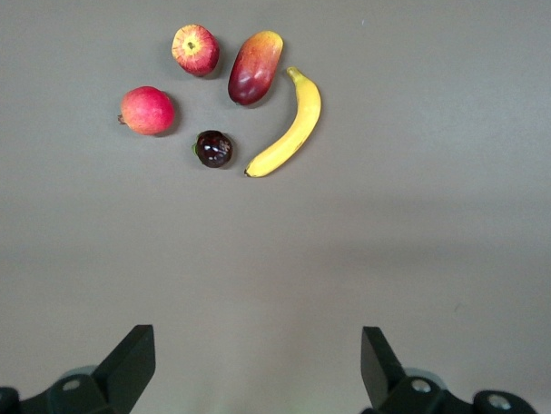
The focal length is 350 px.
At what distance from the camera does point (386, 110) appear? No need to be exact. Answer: 593 mm or so.
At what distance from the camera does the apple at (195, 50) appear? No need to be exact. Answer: 529 mm or so.
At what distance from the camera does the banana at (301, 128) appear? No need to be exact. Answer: 564 mm or so.
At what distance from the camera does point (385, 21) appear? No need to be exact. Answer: 572 mm or so.
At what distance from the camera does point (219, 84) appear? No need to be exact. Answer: 596 mm or so.
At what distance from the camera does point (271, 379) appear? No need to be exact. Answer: 675 mm or so.
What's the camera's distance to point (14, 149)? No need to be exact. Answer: Estimated at 621 mm.
